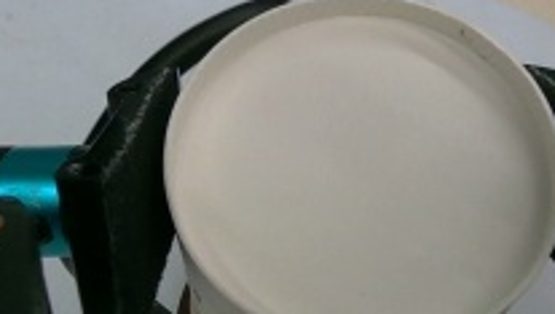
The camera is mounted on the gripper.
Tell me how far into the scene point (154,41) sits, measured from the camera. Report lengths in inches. 10.8in
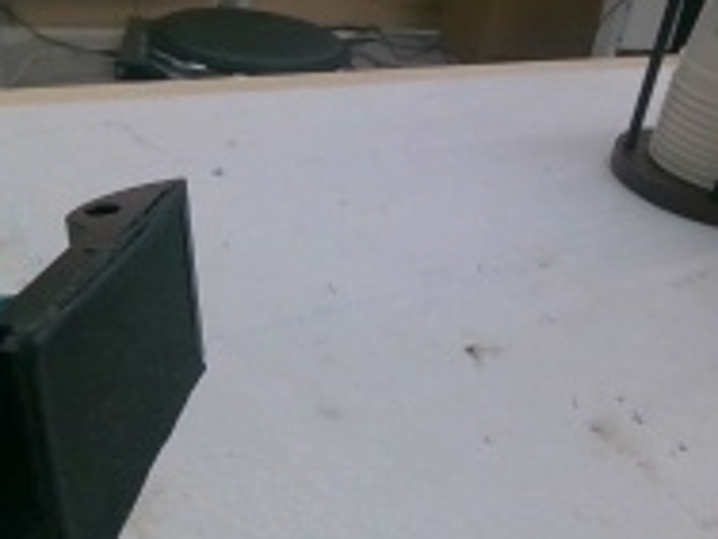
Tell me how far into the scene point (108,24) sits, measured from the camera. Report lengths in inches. 99.3in
